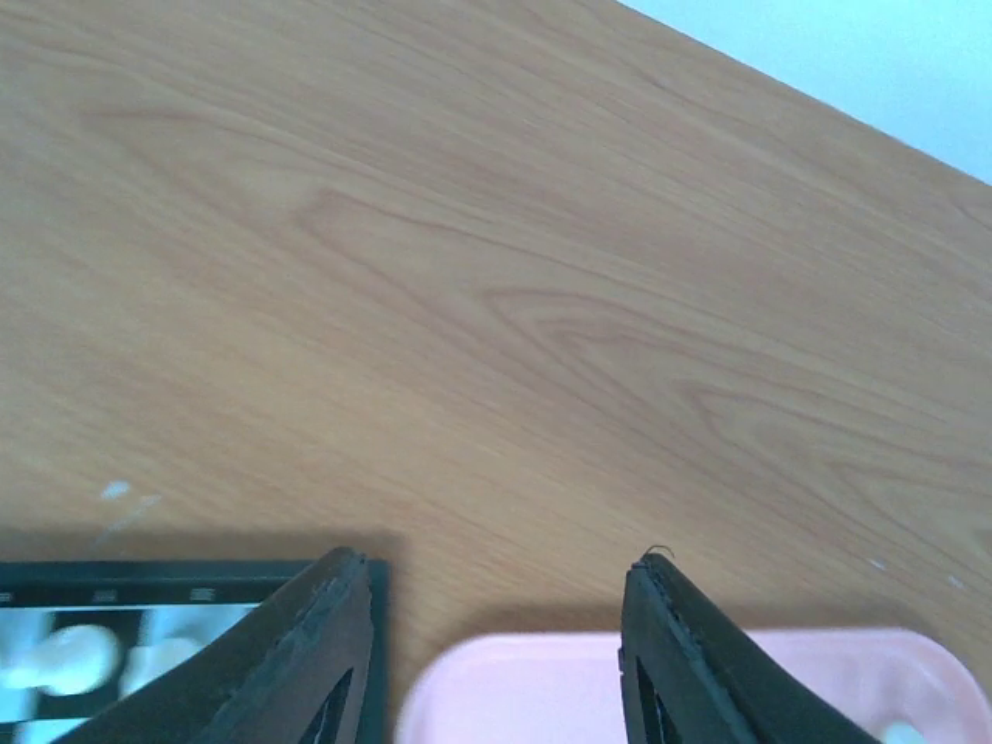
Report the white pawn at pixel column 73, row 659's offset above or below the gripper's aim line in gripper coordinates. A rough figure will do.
down 9 cm

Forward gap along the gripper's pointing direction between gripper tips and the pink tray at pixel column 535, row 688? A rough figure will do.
8 cm

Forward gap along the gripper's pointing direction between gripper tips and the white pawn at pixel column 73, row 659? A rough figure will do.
5 cm

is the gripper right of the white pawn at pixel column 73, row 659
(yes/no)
yes

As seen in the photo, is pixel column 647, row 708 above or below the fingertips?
below

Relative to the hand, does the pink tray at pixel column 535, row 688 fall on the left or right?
right

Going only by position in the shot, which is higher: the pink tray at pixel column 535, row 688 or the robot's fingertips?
the robot's fingertips

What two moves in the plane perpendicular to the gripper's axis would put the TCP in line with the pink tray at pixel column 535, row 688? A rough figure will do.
right 1 cm and down 13 cm

